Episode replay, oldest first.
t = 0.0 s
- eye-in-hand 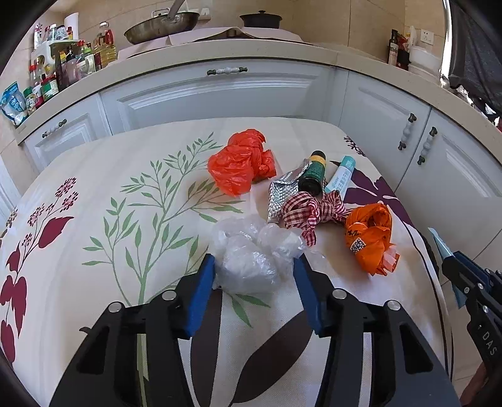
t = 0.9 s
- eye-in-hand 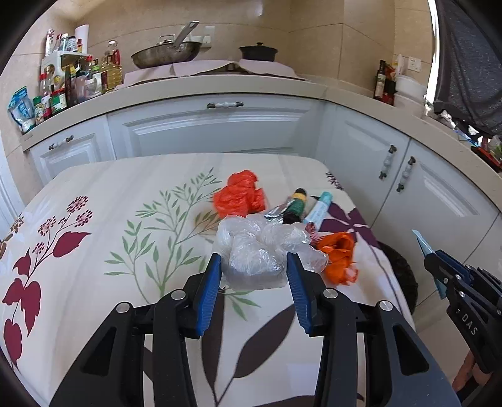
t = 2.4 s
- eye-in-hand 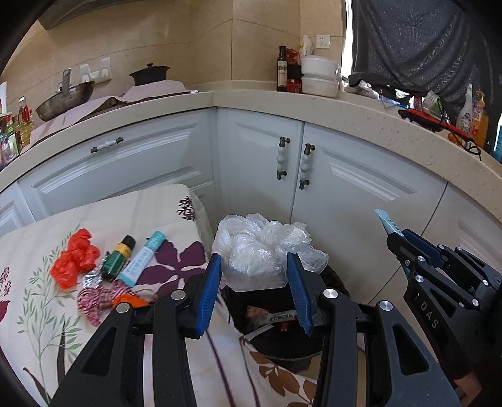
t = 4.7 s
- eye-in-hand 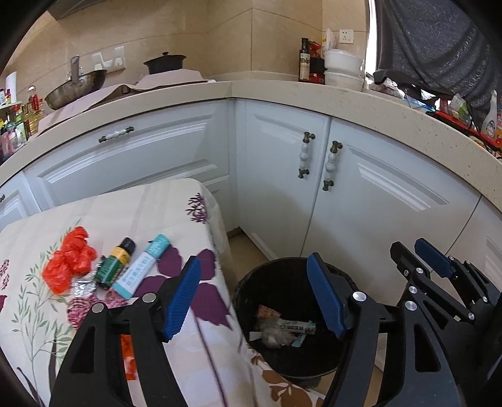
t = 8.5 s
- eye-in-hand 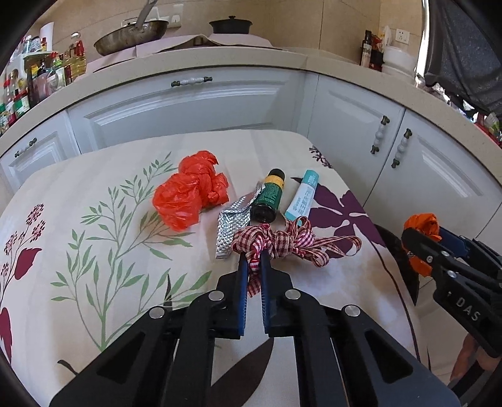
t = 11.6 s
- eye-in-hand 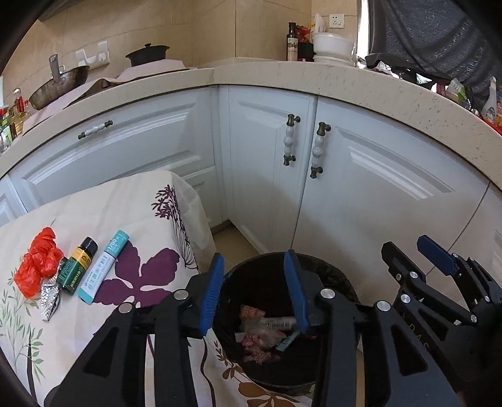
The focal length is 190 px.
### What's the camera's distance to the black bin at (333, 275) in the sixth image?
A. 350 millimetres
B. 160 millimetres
A

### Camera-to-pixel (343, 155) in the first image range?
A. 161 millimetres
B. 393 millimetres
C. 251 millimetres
C

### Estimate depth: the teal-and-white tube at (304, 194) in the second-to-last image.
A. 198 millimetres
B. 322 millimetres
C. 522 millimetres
A

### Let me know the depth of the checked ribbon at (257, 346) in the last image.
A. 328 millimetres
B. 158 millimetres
A

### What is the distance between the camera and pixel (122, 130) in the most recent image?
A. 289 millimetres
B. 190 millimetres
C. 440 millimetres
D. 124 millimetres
C

